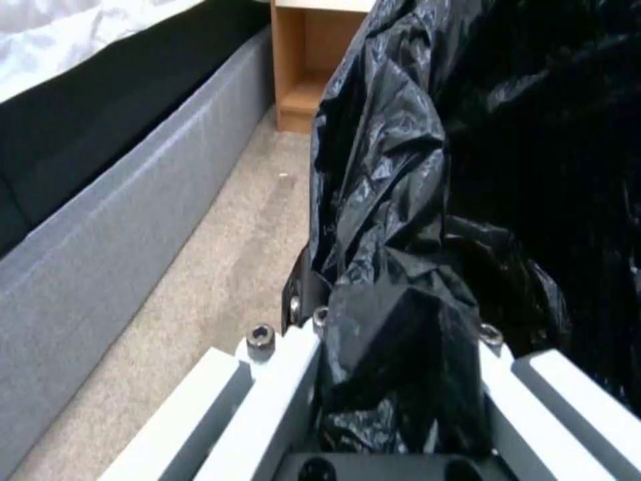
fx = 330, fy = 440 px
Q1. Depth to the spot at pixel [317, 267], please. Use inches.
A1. 5.3

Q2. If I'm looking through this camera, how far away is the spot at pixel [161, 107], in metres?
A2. 0.616

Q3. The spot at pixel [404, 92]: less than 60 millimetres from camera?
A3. no

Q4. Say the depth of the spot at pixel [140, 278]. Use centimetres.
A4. 56.8

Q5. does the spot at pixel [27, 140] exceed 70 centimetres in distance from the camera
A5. no

